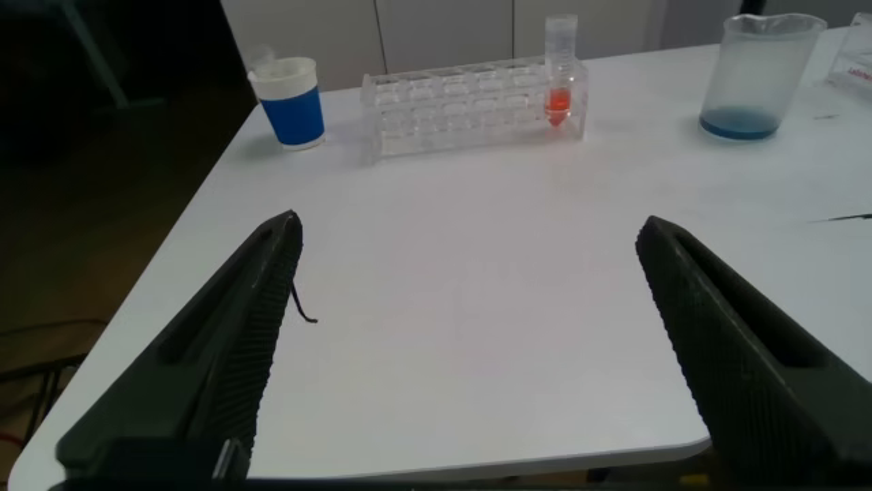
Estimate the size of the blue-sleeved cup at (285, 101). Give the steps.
Actual span ≈ 11.0 cm
Opposite edges: (280, 58), (292, 149)
Span in pixels = √((292 - 280)² + (149 - 58)²) = 92 px
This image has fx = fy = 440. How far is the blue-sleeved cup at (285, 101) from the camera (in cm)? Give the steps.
Depth = focal length · actual span / span in pixels = 440 · 11.0 / 92 = 52.6 cm
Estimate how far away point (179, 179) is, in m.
2.14
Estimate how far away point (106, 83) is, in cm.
300.8
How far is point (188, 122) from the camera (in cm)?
265.3
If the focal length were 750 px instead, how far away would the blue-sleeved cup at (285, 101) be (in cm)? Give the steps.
Depth = focal length · actual span / span in pixels = 750 · 11.0 / 92 = 89.7 cm
